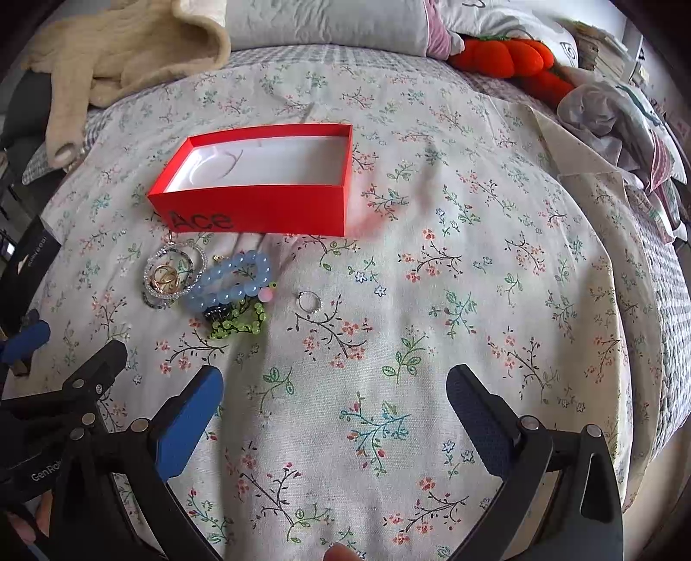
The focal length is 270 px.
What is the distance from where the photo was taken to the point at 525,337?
184 mm

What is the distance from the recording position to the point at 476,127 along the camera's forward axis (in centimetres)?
35.0

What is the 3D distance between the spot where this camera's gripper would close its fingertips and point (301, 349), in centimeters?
5.1

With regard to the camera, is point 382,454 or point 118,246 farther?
point 118,246

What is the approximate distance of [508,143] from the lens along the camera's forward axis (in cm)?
34.6

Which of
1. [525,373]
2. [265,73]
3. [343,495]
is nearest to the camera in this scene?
[343,495]

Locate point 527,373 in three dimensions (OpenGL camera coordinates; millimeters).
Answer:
(155, -67, -169)

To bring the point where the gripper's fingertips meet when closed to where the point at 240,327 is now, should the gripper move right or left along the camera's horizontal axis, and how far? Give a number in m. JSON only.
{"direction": "left", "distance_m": 0.069}

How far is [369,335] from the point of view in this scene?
7.17 inches

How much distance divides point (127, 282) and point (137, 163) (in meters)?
0.222

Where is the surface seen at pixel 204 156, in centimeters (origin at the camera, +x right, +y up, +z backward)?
(-14.3, 14.5, -23.3)

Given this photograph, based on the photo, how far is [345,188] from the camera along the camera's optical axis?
7.47 inches

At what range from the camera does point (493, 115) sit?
351mm

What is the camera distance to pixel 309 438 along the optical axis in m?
0.145

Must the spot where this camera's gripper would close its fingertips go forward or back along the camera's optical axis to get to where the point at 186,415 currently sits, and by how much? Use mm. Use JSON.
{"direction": "back", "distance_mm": 59}

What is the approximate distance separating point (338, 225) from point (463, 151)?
22.8 cm

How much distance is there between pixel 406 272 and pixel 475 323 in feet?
0.232

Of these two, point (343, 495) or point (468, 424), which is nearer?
point (468, 424)

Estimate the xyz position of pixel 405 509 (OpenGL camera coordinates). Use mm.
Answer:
(44, -143, -125)

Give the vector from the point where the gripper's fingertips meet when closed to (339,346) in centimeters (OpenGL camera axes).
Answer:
(0.0, -0.1, -4.7)

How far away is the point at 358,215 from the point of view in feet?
0.778

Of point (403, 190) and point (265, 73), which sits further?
point (265, 73)

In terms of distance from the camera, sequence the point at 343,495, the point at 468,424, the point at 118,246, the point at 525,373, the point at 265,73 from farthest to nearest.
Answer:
the point at 265,73
the point at 118,246
the point at 525,373
the point at 343,495
the point at 468,424

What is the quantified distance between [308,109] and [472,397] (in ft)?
1.453

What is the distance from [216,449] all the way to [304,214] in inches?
7.37

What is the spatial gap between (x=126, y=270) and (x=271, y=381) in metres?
0.199

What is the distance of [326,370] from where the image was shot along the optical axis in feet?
0.545
